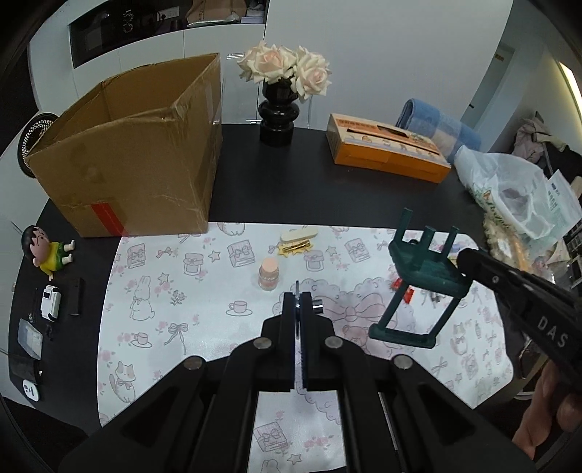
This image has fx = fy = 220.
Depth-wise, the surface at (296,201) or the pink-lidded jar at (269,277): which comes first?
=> The pink-lidded jar at (269,277)
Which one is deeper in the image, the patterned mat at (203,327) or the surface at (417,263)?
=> The patterned mat at (203,327)
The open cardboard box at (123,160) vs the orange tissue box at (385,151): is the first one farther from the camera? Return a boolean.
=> False
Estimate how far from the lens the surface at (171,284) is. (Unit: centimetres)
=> About 26.3 centimetres
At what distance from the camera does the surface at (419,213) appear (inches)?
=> About 16.9 inches
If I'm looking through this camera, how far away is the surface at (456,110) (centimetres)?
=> About 110.7 centimetres
